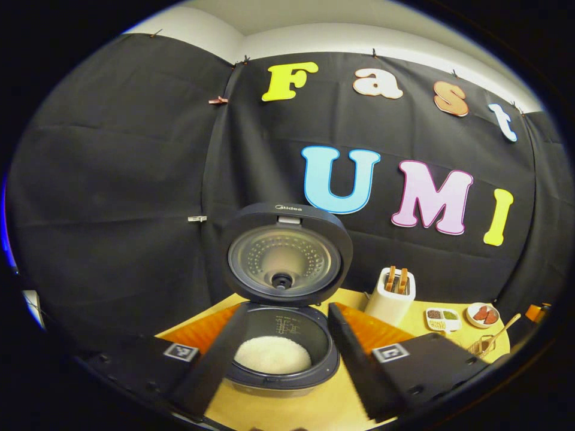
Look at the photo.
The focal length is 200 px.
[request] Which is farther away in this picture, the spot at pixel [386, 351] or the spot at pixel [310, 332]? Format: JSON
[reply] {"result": "spot at pixel [310, 332]"}
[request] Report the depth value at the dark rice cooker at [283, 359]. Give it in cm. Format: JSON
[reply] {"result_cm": 29.2}
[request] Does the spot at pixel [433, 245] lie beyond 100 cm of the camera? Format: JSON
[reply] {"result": false}
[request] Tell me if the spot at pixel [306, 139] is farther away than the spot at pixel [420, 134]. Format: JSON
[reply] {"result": true}
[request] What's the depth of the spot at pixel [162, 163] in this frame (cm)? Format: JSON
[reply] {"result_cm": 66.9}
